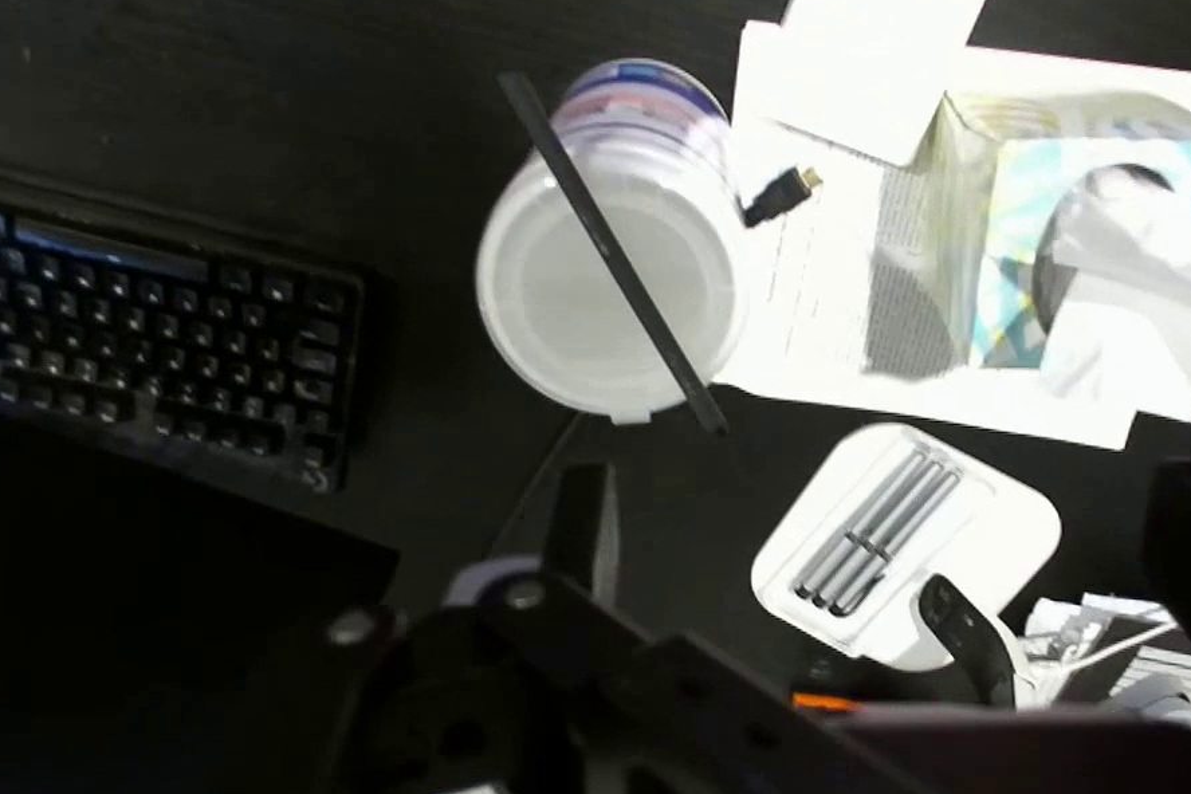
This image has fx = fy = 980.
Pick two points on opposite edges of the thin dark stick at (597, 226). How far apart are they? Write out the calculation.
Physical span ~ 16.0 cm
Edges: (508, 73), (716, 432)
Apparent span = sqrt((716 - 508)**2 + (432 - 73)**2) = 415 px
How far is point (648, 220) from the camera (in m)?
0.364
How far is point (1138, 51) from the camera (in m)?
0.545
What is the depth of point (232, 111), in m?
0.549
